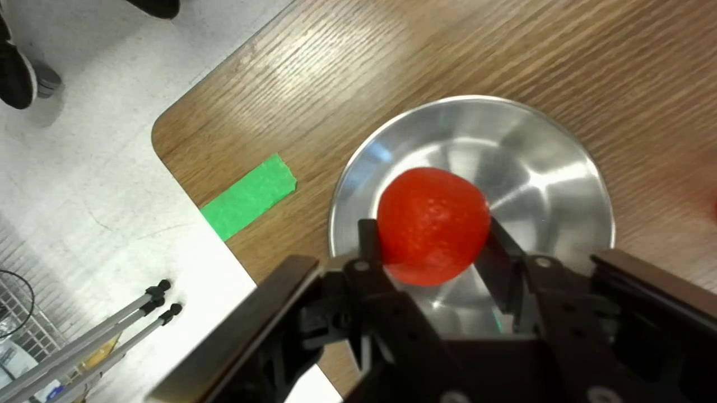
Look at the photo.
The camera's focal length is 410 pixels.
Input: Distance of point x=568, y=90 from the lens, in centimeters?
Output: 21.2
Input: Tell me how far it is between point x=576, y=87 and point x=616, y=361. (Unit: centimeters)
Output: 17.2
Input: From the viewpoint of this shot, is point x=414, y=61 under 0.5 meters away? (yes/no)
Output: yes
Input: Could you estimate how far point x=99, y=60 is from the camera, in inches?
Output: 37.6
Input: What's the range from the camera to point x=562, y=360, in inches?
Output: 3.2
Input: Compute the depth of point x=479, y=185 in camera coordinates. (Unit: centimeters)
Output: 21.9
